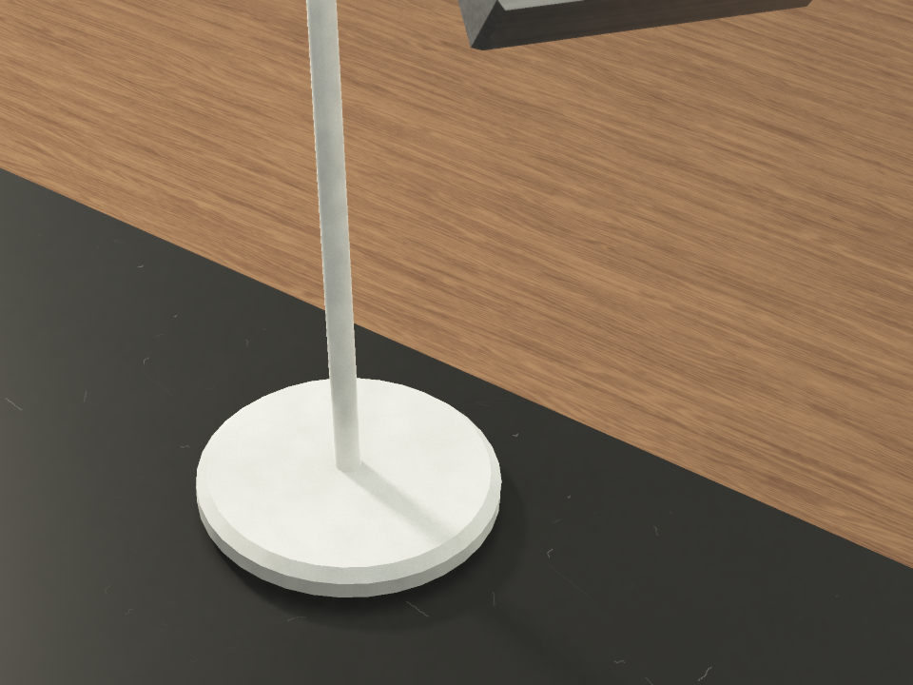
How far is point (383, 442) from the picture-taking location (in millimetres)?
857

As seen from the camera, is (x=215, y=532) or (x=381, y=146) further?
(x=381, y=146)

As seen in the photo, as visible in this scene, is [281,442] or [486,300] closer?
[281,442]

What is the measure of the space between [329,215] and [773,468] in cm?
145.0

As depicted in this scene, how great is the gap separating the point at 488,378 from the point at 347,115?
63.5 centimetres

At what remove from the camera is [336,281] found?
2.614 ft

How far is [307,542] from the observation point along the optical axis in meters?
0.804

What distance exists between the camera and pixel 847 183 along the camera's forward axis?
104.27 inches

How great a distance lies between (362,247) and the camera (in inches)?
97.32

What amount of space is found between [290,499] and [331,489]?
19mm

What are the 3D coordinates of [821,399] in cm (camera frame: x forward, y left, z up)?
(226.1, -44.2, -6.9)

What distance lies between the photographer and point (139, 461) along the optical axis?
2.844ft

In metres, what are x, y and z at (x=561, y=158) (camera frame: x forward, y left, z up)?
(2.668, -0.150, 0.263)

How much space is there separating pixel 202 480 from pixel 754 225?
1.810 m

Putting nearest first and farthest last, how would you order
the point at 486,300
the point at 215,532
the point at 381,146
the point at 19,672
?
the point at 19,672 → the point at 215,532 → the point at 486,300 → the point at 381,146

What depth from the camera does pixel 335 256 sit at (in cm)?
79.1

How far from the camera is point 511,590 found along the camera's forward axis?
2.662 feet

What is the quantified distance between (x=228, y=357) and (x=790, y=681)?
32.5 centimetres

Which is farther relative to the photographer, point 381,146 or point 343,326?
point 381,146

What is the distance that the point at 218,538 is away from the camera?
32.06 inches

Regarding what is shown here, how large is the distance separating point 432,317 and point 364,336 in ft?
4.622

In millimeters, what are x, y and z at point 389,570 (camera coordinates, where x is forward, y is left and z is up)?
(795, 29, -97)

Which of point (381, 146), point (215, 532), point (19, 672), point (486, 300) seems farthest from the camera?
point (381, 146)
